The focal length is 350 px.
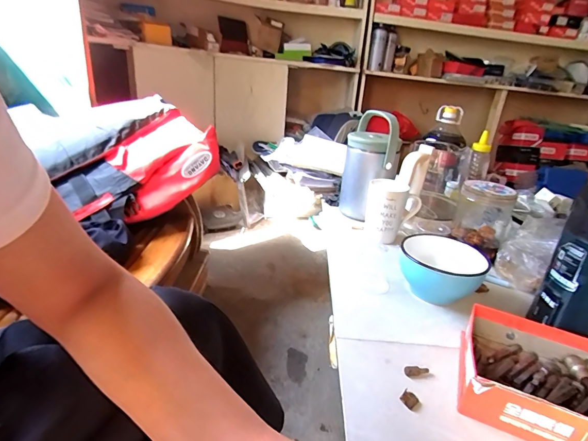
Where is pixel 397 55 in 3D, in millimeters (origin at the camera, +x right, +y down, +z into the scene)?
(593, -945, 1961)

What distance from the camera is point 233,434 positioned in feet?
0.81

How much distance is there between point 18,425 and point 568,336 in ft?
1.98

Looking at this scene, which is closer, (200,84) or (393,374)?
(393,374)

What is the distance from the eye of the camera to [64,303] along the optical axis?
0.30 m

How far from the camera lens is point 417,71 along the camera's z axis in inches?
81.32

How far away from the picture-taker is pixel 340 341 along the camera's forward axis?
46.0 cm

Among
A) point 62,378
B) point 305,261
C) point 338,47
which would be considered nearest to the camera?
point 62,378

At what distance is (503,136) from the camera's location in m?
2.33

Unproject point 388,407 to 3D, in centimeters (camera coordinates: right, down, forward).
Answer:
(10.2, 20.2, 36.8)

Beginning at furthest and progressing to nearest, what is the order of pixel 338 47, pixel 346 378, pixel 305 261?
pixel 338 47 → pixel 305 261 → pixel 346 378

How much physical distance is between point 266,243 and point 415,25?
1.48 metres

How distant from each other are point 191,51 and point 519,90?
1901 millimetres

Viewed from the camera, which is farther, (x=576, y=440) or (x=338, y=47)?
(x=338, y=47)

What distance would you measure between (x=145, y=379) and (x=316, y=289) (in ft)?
3.53

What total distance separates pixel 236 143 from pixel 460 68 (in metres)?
1.39

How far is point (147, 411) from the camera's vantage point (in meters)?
0.27

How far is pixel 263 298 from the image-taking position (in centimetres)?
125.6

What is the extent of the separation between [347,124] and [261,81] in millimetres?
520

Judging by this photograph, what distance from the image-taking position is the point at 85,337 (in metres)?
0.30

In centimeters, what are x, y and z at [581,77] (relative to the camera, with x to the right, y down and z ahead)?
(176.4, -88.0, 205.0)

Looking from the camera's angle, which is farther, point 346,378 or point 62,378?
point 346,378

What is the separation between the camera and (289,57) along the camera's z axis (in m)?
1.90
